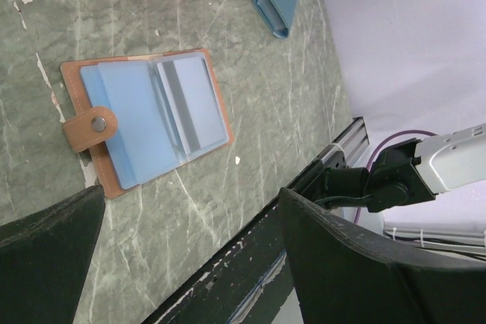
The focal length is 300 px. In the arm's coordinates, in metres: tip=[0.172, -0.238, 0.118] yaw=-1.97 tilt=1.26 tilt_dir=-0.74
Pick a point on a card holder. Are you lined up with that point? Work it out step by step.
Card holder: at (156, 90)
Spot straight below the gripper: (90, 202)
Offset right in the image ~ 0.044 m
Offset up in the image ~ 0.100 m
Image right, in the arm's axes = (cos(yaw), sin(yaw)) = (cos(-1.97), sin(-1.97)) = (-0.389, -0.921)
Image up, in the arm's axes = (-sin(yaw), cos(yaw)) = (0.921, -0.389)
Move = offset right * image right + offset up * image up = 0.044 * (-0.389, -0.921) + 0.100 * (0.921, -0.389) = (0.075, -0.079) m
Target = tip + move = (0.172, -0.238) + (0.075, -0.079) = (0.247, -0.317) m
Length of the move = sqrt(0.075**2 + (-0.079)**2) = 0.109 m
Lined up (within 0.02 m)? 0.109 >= 0.02, so no
